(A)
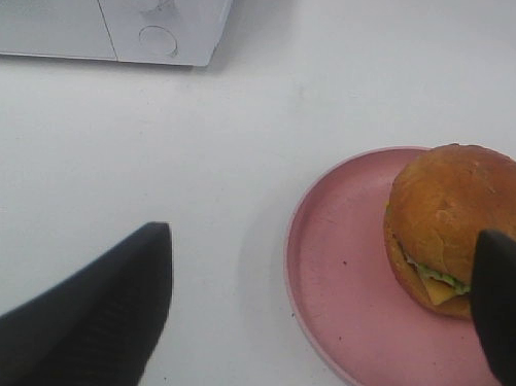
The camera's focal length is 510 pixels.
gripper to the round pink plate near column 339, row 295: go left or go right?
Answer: Right.
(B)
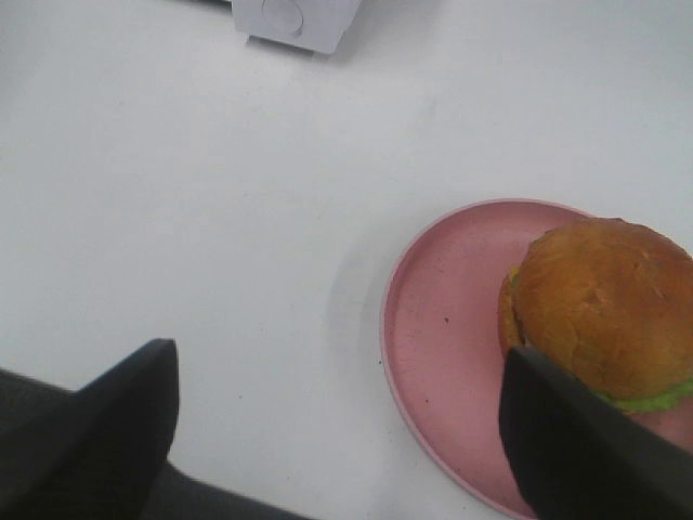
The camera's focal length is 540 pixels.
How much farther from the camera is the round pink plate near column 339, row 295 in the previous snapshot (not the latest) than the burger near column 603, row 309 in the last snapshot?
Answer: 0.100 metres.
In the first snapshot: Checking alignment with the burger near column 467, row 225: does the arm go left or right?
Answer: Right.
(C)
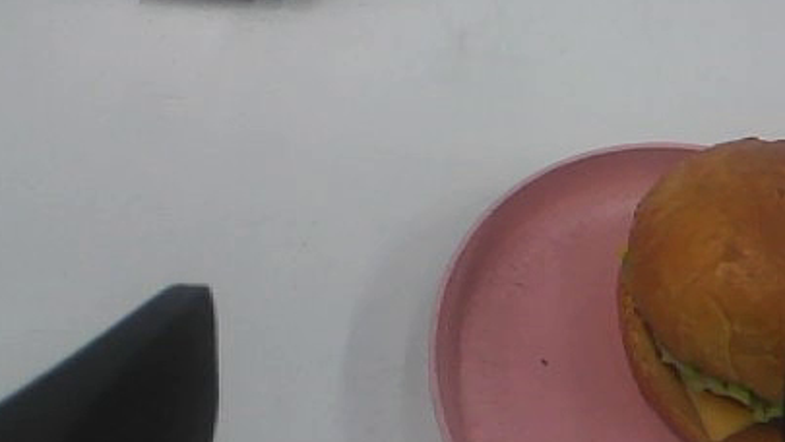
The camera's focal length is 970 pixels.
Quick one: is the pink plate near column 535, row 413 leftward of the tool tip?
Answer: No.
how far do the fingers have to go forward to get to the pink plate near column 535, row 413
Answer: Roughly 0.199 metres.
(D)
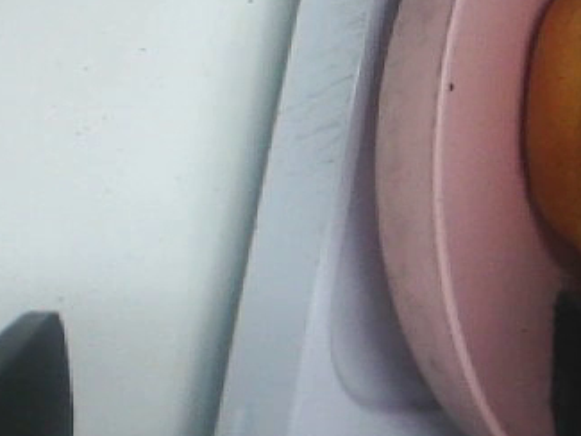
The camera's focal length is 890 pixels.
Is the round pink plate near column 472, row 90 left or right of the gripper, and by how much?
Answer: Right 0.054 metres.
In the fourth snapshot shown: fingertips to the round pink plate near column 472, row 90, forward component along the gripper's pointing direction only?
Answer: Roughly 0.150 metres.
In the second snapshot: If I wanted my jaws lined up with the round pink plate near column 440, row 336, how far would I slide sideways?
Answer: Right 0.064 metres.
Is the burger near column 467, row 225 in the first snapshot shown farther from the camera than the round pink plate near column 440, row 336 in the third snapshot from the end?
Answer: No.
